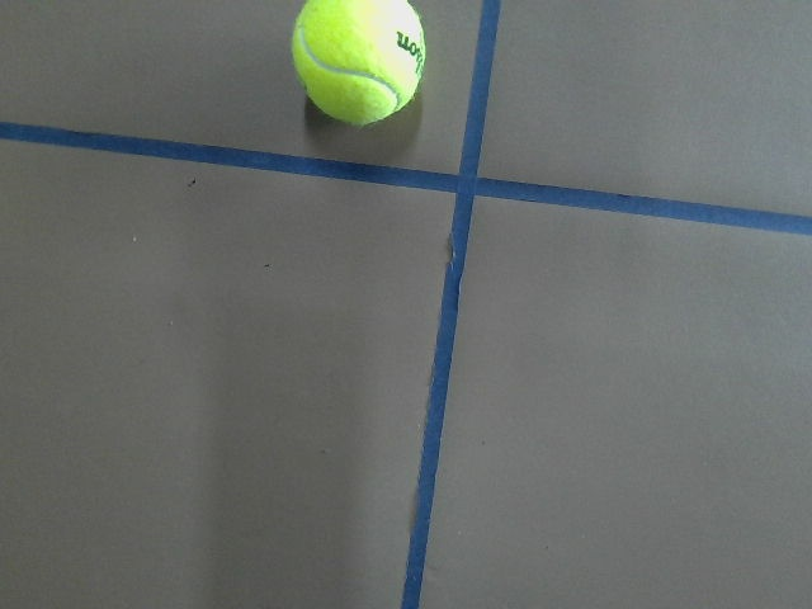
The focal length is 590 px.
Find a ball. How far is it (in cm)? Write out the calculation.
Pixel: (358, 57)
Edges: (293, 62), (424, 62)
Apparent size = 424 - 293 = 131 px
True size ≈ 6.4 cm
Distance = focal length * true size / apparent size = 590 * 6.4 / 131 = 28.8 cm
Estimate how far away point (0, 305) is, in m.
0.354
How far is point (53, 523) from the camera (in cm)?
36.0
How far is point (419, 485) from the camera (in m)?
0.346
